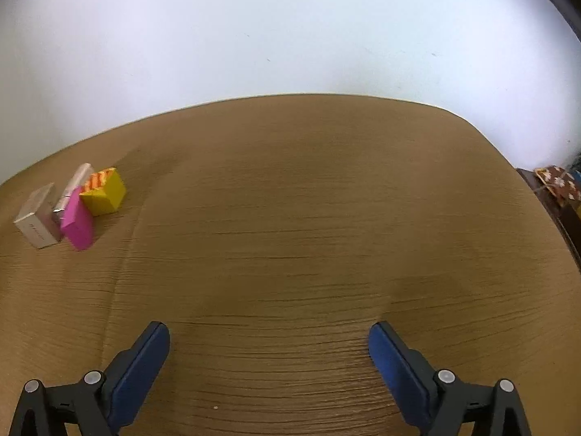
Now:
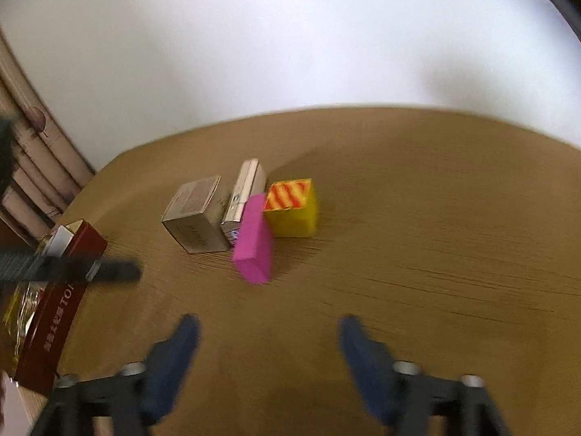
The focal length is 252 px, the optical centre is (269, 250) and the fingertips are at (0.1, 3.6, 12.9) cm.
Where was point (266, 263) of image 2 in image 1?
[84, 235]
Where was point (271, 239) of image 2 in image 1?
[90, 217]
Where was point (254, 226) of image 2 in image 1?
[72, 209]
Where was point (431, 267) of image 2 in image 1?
[190, 212]
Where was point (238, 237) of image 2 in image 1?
[64, 222]
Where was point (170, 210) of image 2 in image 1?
[20, 214]
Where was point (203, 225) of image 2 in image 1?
[39, 221]
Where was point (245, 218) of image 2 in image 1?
[69, 205]
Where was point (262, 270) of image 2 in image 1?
[81, 241]
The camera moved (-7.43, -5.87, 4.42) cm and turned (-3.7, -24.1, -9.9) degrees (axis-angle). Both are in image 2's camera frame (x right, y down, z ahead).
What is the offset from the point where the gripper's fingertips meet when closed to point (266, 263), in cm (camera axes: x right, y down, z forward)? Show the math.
Match in image 1: (84, 235)
Lens distortion: too large to triangulate
Depth ≈ 19.1 cm
Right of the camera = (x − centre x) × depth ÷ focal length = (266 − 269) × 19.1 ÷ 252 = -0.2 cm
Down from the camera = (y − centre y) × depth ÷ focal length = (263 − 250) × 19.1 ÷ 252 = 1.0 cm
From the fingertips = (right, down, depth) − fingertips = (-0.2, 1.0, 19.1) − (0.1, 3.6, 12.9) = (-0.3, -2.6, 6.2) cm
Would the fingertips close on that exact spot? no
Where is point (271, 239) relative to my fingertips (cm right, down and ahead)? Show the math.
Match in image 1: (90, 217)
Lens distortion: too large to triangulate
Depth ≈ 20.5 cm
Right of the camera = (x − centre x) × depth ÷ focal length = (271 − 269) × 20.5 ÷ 252 = 0.2 cm
Down from the camera = (y − centre y) × depth ÷ focal length = (239 − 250) × 20.5 ÷ 252 = -0.9 cm
From the fingertips = (right, down, depth) − fingertips = (0.2, -0.9, 20.5) − (0.1, 3.6, 12.9) = (0.1, -4.5, 7.6) cm
Would the fingertips close on that exact spot? no
